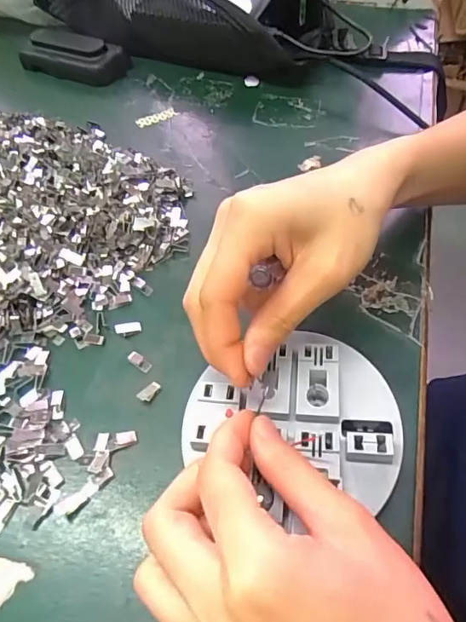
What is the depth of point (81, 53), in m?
0.454
